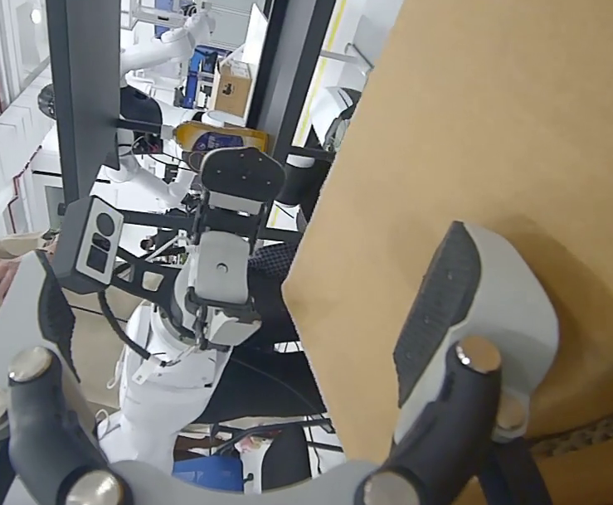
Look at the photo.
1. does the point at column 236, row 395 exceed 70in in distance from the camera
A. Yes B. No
B. No
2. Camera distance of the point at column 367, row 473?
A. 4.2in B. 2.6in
B. 2.6in
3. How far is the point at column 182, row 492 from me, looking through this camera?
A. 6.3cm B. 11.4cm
A. 6.3cm
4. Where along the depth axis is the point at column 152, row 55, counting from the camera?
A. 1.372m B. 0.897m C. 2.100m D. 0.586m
A. 1.372m
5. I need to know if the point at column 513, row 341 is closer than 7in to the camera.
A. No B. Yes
B. Yes
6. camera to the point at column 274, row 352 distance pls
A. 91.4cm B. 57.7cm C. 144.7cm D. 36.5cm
A. 91.4cm
